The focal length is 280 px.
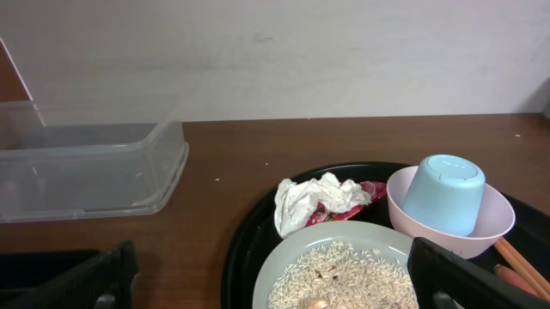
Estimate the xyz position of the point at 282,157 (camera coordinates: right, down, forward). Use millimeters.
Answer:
(11, 4, 482)

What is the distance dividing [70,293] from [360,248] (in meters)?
0.280

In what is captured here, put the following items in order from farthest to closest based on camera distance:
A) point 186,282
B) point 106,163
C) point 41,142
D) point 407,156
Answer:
1. point 41,142
2. point 407,156
3. point 106,163
4. point 186,282

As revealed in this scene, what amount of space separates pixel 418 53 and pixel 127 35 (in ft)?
1.880

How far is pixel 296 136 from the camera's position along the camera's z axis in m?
0.548

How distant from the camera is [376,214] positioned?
350 mm

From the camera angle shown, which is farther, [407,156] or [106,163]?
[407,156]

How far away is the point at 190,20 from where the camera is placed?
1.730 feet

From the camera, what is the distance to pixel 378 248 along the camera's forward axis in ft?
0.973

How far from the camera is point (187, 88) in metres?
0.598

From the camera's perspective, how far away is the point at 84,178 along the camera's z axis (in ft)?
1.144

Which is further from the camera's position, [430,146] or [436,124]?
[436,124]

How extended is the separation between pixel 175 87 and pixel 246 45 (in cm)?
17.8

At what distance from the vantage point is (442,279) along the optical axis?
7.8 centimetres

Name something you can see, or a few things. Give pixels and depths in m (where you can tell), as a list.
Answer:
- rice-covered plate [361, 231]: 0.307 m
- white bowl [498, 221]: 0.281 m
- pale blue cup [443, 193]: 0.273 m
- clear tub [86, 167]
- crumpled tissue [314, 199]: 0.342 m

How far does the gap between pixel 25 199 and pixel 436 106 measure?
0.733 meters

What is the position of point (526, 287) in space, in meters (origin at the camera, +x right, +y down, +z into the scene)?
(0.232, 0.122, 0.256)

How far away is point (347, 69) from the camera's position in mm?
566
